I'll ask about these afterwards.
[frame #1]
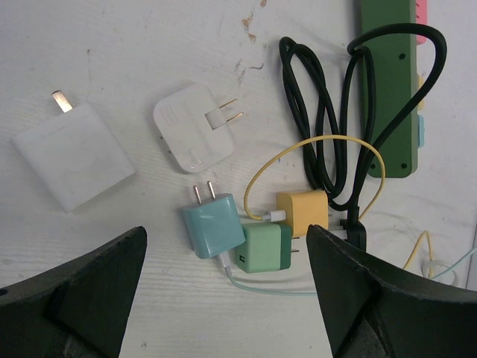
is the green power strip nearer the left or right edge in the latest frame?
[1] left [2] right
[2]
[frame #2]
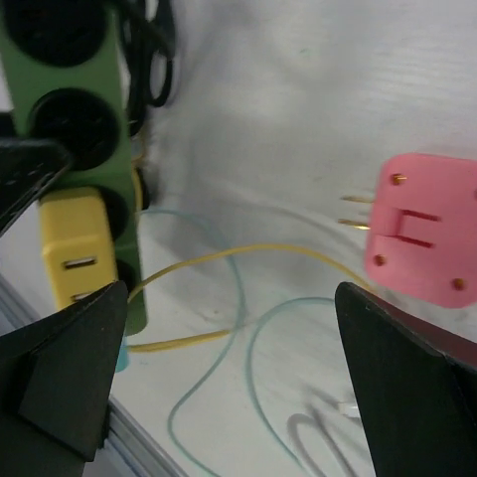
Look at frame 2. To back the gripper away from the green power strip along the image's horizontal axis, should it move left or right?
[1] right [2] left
[1]
